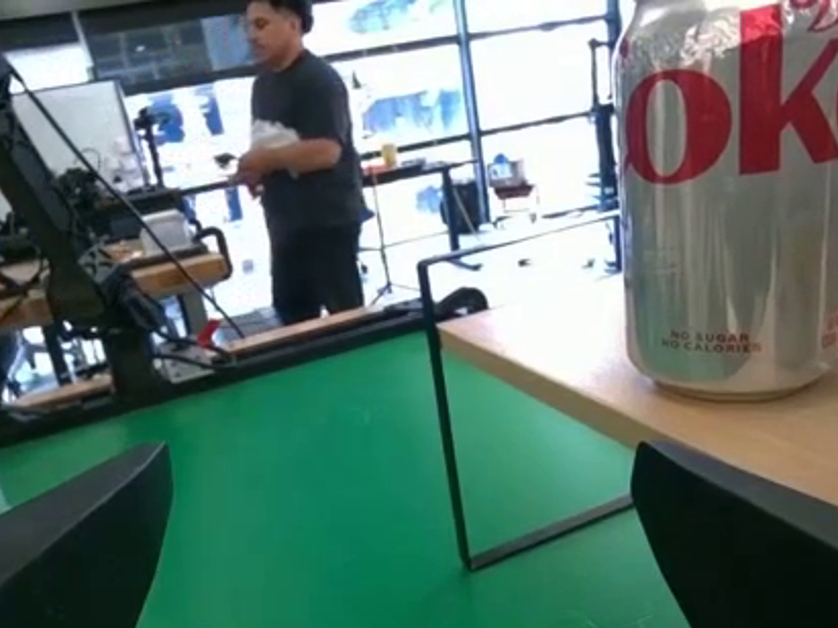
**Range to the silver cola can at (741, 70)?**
Roughly 16.6 cm

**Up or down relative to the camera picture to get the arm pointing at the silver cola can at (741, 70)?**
Up

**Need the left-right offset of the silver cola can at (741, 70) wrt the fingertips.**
8.6 cm right

